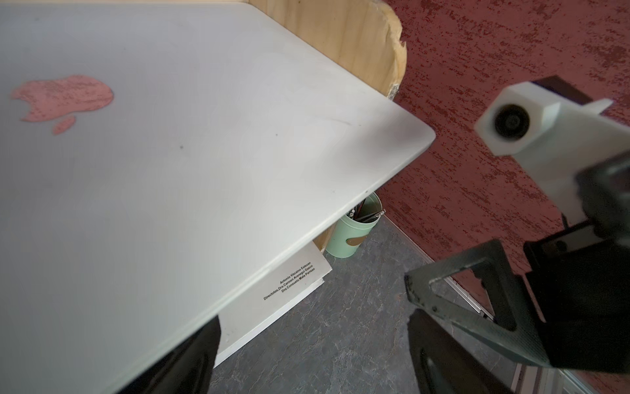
sideways + vertical offset from gripper axis to the laptop lid at x=204, y=153
Answer: 58 mm to the left; 53 mm up
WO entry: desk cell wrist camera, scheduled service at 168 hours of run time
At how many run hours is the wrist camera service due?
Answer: 168 hours
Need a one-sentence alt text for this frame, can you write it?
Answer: A silver laptop lid with a pinkish apple logo fills the left of a wrist-camera view, with a mint green cup, white printed papers and part of a robot arm beyond it.
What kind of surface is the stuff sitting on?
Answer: A dark grey, mottled surface
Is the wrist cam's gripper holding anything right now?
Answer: No, nothing between the fingers
